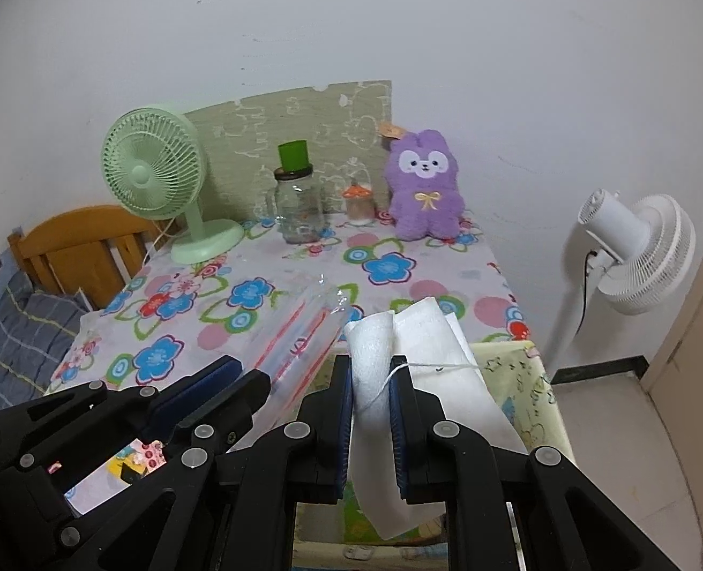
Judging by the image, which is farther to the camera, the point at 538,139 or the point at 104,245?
the point at 104,245

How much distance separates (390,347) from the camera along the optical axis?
11.5 centimetres

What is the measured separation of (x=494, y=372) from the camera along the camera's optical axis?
244mm

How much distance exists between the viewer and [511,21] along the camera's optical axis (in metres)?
0.434

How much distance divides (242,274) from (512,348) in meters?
0.449

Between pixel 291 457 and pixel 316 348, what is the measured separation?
102mm

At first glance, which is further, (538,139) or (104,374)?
(538,139)

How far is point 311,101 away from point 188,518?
2.238ft

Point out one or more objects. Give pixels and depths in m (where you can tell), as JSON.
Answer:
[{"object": "white string", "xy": [439, 366]}, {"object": "pale yellow-green fabric bin", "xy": [527, 393], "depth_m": 0.216}, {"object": "white floor fan", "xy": [640, 248], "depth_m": 0.475}, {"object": "wooden chair", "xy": [77, 248]}]

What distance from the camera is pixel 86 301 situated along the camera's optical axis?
34.25 inches

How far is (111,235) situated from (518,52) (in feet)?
3.630

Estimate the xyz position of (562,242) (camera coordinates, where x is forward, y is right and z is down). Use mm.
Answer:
(707, 532, -107)

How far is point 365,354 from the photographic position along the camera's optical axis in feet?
0.368

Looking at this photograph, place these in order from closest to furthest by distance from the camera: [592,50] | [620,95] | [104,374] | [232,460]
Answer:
[232,460] → [104,374] → [592,50] → [620,95]

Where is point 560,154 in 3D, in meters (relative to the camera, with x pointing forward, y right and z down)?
(0.584, 0.461, -0.292)

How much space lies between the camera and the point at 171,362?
0.388m

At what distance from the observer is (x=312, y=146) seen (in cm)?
64.3

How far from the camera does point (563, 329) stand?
86.7 centimetres
